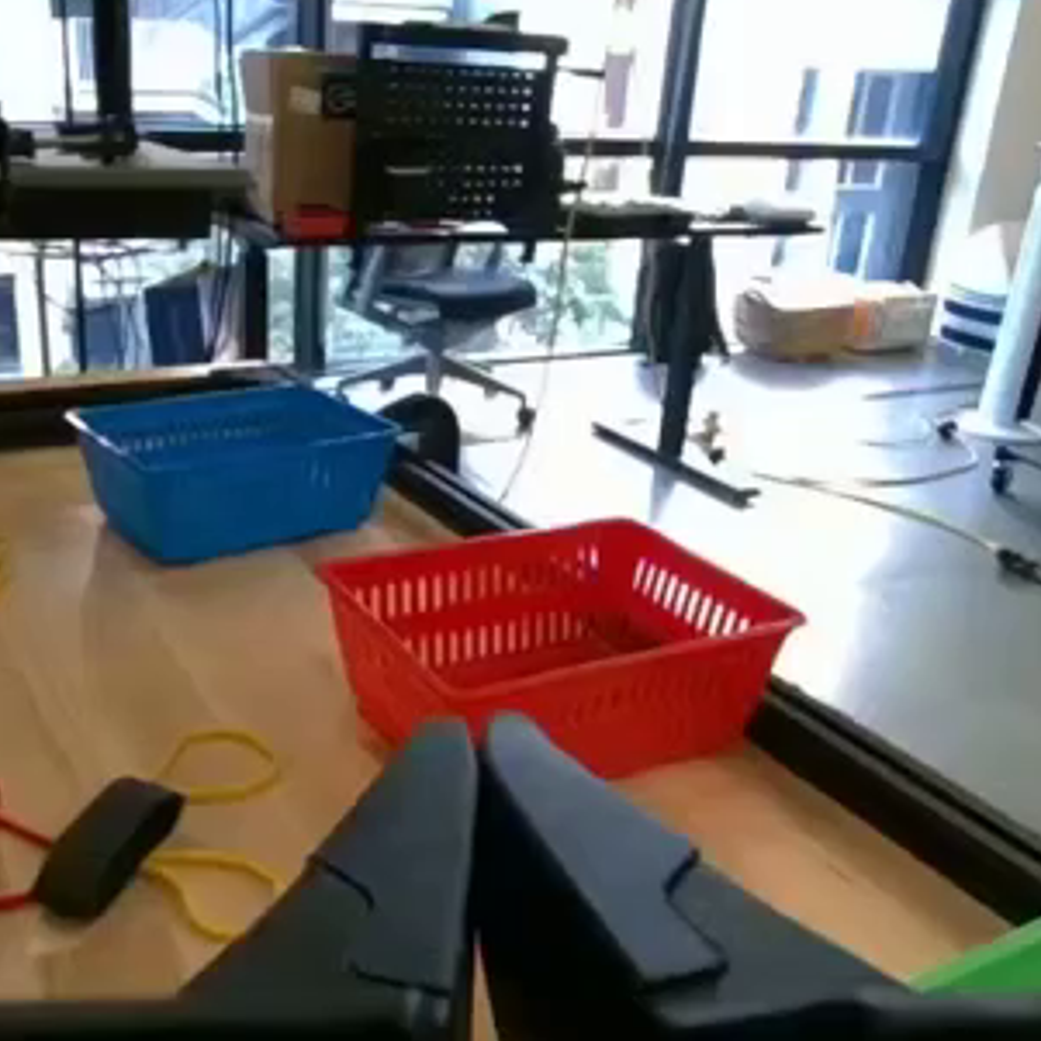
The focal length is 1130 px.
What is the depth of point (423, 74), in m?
2.039
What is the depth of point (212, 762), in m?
0.409
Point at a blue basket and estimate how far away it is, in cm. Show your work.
Position in the image: (229, 472)
Opposite edges: (93, 491), (388, 455)
Span in the image = sqrt((388 - 93)^2 + (491 - 455)^2) = 297 px
Real span: about 15.8 cm
Depth = focal length * real span / span in the image = 1130 * 15.8 / 297 = 60.1 cm
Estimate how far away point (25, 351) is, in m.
3.064
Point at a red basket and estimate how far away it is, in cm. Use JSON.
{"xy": [575, 627], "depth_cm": 49.5}
